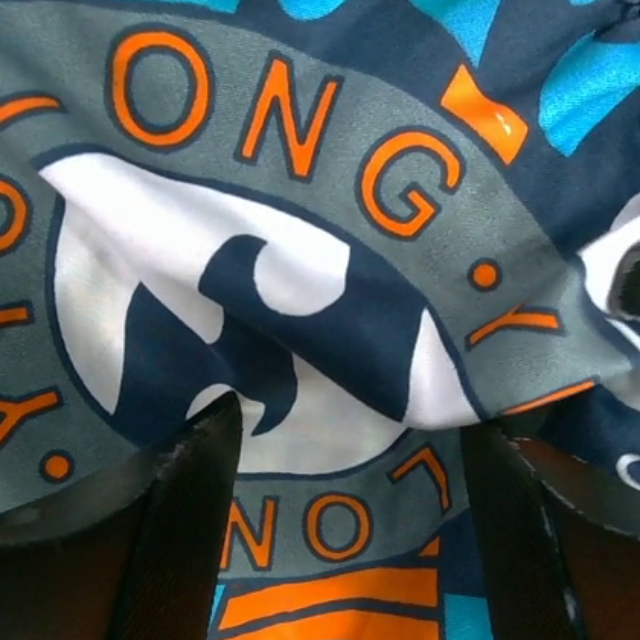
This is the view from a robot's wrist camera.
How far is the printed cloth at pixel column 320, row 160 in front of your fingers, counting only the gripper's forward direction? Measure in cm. Around 2.3 cm to go.
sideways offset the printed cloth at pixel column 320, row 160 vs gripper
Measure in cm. About 0.6 cm left, I think.
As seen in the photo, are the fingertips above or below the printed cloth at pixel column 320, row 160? In the photo, the fingertips are below the printed cloth at pixel column 320, row 160.
